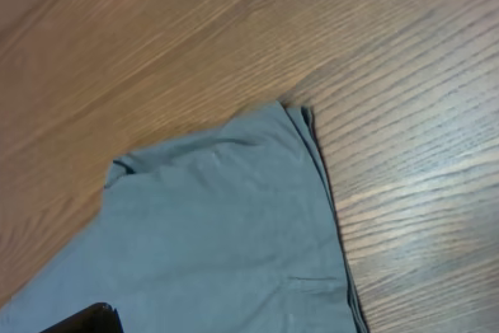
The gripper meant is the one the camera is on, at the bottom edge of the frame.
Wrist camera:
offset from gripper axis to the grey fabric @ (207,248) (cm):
left: 11 and down: 17
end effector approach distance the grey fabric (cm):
28
